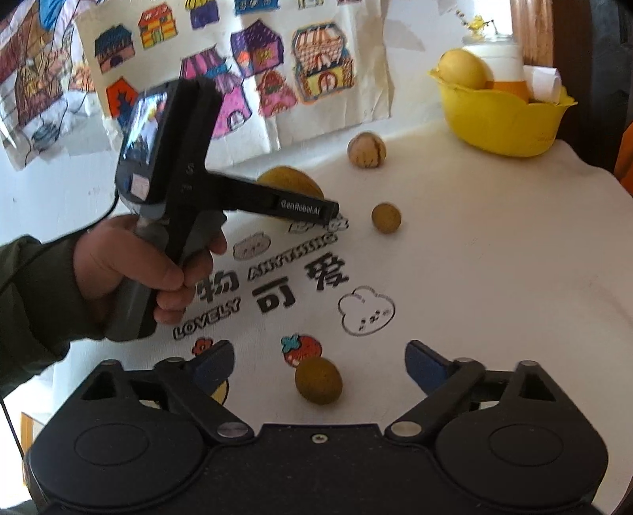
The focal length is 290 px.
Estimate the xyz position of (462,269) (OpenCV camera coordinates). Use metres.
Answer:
(0.114, -0.004, 0.218)

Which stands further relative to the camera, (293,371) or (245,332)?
(245,332)

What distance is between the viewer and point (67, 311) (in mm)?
144

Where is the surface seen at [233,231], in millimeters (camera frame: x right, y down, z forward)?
(-92, -45, 306)

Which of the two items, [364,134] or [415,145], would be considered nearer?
[364,134]

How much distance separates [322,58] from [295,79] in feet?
0.153

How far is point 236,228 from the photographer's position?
30.9 cm

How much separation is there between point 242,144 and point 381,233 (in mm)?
204

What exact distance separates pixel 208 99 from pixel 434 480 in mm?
179

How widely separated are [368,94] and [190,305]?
0.347 m

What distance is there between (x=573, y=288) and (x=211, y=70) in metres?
0.417

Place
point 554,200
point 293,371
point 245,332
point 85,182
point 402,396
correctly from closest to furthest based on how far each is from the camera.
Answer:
point 402,396 < point 293,371 < point 245,332 < point 554,200 < point 85,182

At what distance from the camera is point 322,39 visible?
0.913 feet

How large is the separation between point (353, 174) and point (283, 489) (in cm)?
34.0

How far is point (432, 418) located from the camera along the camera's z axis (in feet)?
0.198

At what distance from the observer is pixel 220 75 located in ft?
0.878

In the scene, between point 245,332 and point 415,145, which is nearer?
point 245,332

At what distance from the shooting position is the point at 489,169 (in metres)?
0.301

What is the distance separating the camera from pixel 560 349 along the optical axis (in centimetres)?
15.1

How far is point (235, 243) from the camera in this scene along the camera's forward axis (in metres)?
0.292

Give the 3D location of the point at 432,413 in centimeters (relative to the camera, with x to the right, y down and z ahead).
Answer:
(2.7, 3.4, 6.2)

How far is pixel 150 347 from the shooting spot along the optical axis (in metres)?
0.222

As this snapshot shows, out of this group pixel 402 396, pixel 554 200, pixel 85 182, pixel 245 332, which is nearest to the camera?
pixel 402 396
